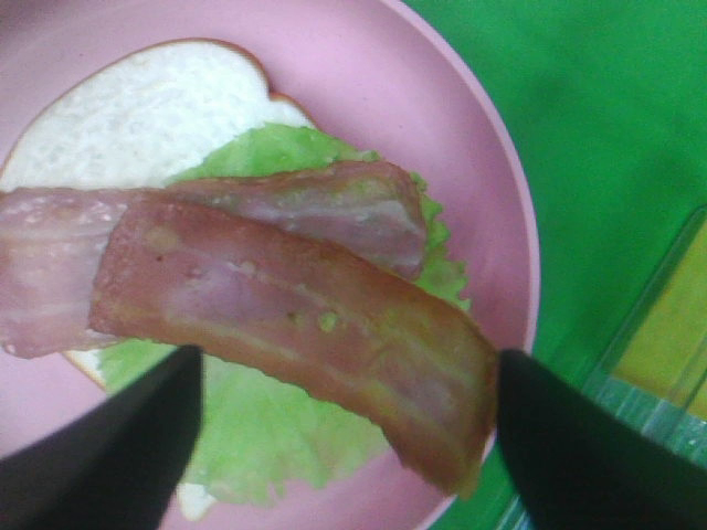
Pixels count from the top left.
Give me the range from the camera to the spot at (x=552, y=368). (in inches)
About 8.7 inches.
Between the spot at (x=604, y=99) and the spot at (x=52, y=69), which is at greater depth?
Probably the spot at (x=604, y=99).
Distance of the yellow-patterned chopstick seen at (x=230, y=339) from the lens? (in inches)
The camera can't see the yellow-patterned chopstick from here.
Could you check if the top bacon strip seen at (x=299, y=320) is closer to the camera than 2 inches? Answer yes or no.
no
